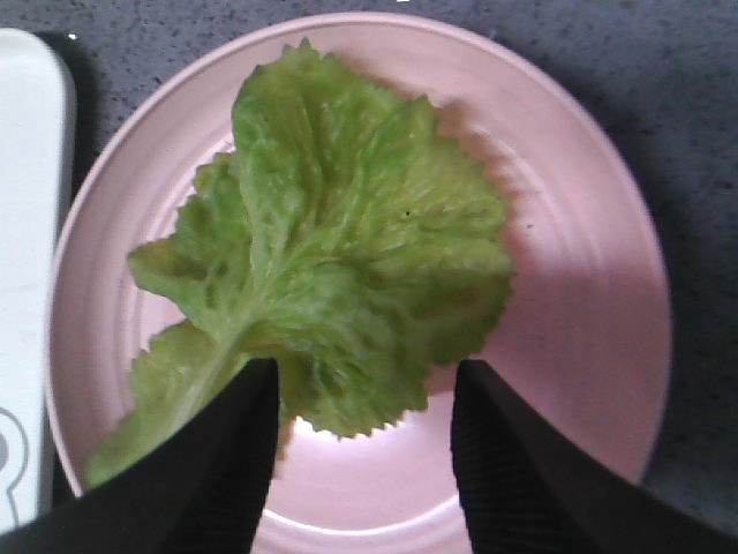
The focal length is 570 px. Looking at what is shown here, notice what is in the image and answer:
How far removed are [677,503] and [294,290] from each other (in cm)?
13.4

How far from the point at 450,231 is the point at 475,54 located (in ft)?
0.185

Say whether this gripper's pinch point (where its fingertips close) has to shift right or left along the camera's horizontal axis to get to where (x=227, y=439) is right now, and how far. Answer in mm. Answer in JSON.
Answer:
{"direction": "left", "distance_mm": 22}

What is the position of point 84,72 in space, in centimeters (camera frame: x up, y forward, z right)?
(7.9, 24.1, -11.9)

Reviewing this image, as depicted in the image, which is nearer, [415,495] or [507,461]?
[507,461]

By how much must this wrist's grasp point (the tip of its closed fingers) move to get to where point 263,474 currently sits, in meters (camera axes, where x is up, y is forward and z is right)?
(-0.013, -0.006, -0.021)

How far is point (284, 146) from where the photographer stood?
0.180 metres

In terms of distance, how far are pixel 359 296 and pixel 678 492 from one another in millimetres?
115

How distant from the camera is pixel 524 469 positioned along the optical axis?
84 mm

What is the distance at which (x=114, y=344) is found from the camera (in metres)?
0.211

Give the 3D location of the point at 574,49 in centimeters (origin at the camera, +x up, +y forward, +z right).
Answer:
(6.9, 18.8, 6.8)

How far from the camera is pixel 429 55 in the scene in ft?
0.608

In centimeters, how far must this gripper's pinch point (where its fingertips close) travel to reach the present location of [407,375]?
4.9

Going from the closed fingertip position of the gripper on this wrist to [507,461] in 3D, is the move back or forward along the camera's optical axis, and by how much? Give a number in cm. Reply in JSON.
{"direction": "back", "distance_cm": 2.8}

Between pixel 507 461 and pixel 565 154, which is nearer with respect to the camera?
pixel 507 461

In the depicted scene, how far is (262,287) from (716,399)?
0.143 metres

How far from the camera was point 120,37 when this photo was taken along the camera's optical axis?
24.1 centimetres

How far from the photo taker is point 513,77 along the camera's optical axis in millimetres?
177

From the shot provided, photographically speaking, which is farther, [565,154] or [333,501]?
[333,501]

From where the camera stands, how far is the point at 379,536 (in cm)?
18.7

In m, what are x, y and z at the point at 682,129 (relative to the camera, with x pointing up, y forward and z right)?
(0.040, 0.178, 0.098)

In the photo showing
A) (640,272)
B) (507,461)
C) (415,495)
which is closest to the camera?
(507,461)

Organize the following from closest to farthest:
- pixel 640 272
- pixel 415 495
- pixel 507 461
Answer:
pixel 507 461 < pixel 640 272 < pixel 415 495

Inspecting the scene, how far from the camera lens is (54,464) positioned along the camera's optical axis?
0.225 metres

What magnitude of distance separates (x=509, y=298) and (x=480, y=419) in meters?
0.079

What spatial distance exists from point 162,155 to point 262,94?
5.1 centimetres

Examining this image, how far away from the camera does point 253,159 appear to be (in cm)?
18.1
